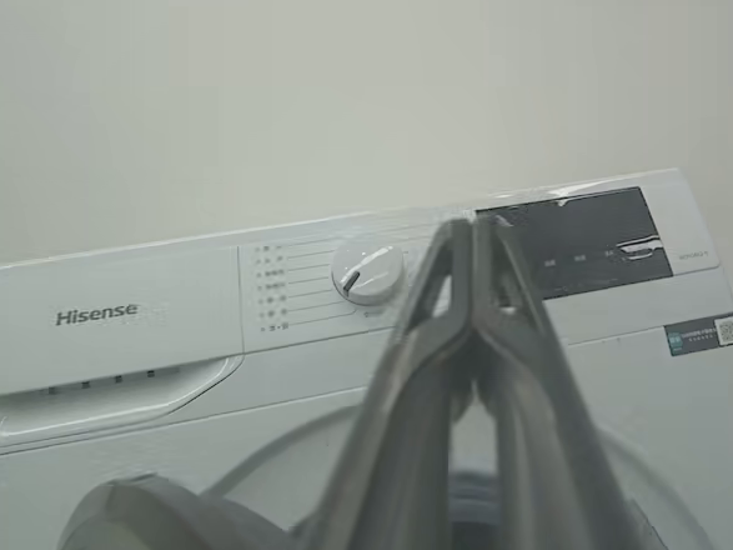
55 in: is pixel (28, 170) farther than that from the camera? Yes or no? No.
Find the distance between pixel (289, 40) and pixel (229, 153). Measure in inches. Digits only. 9.5
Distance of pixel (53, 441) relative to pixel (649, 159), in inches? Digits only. 39.9
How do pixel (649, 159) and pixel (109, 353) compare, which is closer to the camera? pixel (109, 353)
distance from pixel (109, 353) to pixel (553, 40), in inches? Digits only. 39.2
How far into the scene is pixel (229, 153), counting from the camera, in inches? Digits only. 44.0
